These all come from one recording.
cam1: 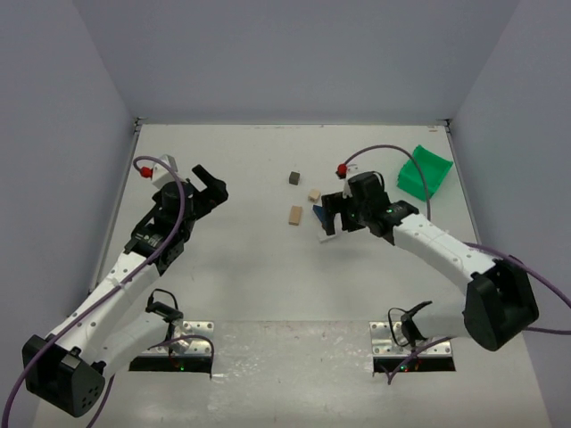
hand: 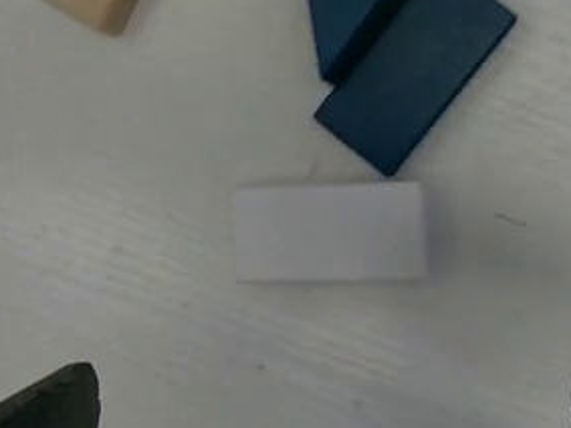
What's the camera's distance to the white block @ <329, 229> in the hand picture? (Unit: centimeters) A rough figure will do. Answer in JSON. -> {"value_cm": 26}
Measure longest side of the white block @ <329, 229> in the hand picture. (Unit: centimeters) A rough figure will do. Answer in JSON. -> {"value_cm": 6}
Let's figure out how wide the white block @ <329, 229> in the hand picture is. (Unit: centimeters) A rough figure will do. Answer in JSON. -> {"value_cm": 3}
